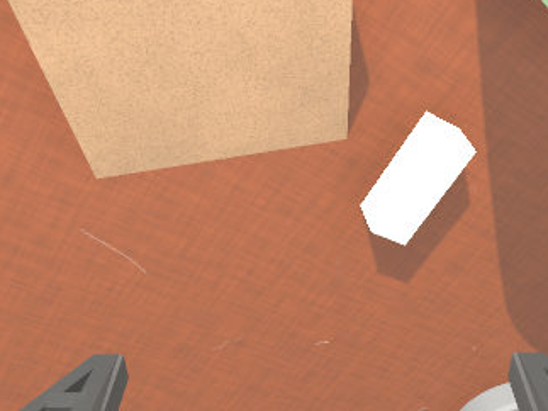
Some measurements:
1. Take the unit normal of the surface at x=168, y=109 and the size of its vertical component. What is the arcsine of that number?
Approximately 69 deg.
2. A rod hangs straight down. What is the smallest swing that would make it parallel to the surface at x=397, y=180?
Approximately 1 deg.
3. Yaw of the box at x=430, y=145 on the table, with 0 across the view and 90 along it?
Approximately 61 deg.
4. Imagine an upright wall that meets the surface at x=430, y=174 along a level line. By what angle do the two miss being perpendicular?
Approximately 1 deg.
